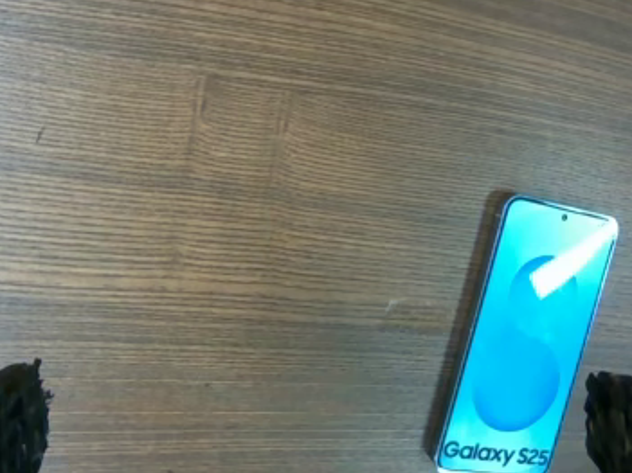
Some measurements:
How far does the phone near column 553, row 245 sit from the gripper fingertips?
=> 0.231 m.
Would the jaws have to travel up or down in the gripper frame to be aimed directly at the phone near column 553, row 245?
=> Down.
